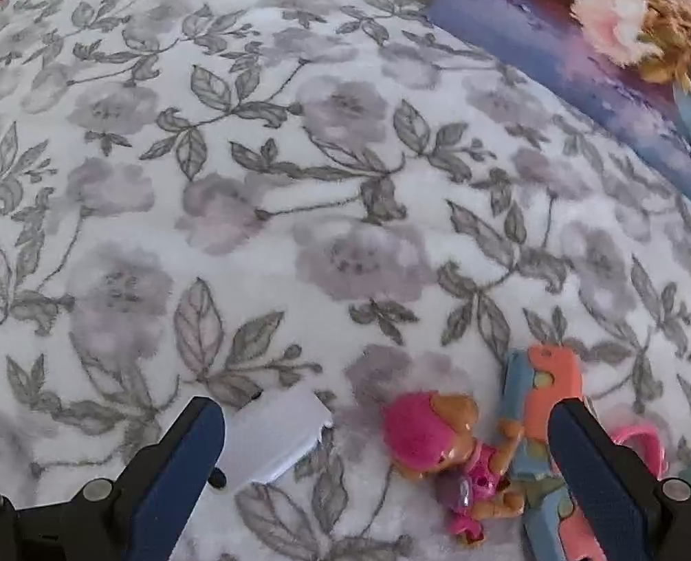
1. Please estimate how far the spot at column 385, row 515 lies from the spot at column 476, row 333. In metres, please.
approximately 0.110 m
2. Which is more close to camera, the spot at column 43, row 162 or the spot at column 159, row 383?
the spot at column 159, row 383
3. The spot at column 566, row 328 is how far from the spot at column 43, row 162 in metres?
approximately 0.362 m
4. Which sits in front relative to the camera, the spot at column 507, row 324 or the spot at column 385, row 515?
the spot at column 385, row 515
5. The spot at column 566, row 328 — depth in metres?
approximately 0.233 m
6. Tell me if the spot at column 476, row 333 is beyond 0.3 m from the camera. Write 1 for yes and 0 for no.
0
7. distance the spot at column 266, row 428 and the spot at column 159, row 383
In metres, please.
approximately 0.075 m
8. How far from the camera would you say the spot at column 266, row 428 is in metres?
approximately 0.148 m
